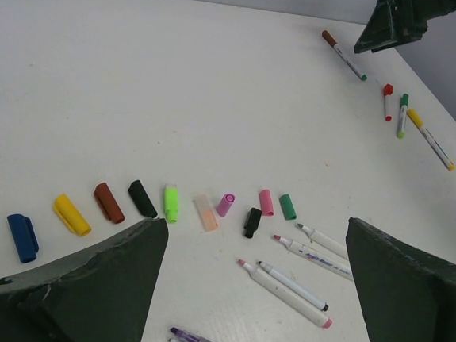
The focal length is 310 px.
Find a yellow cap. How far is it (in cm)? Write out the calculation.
Pixel: (67, 213)
Endpoints: (56, 198), (84, 234)
Apparent span = √((84 − 56)² + (234 − 198)²) = 46 px
Real span ≈ 4.2 cm
Distance = focal length × real span / apparent span = 310 × 4.2 / 46 = 28.3 cm
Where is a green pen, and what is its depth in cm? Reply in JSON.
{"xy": [404, 103], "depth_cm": 60.6}
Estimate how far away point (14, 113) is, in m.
0.313
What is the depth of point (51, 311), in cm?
6.9
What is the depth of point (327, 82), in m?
0.558
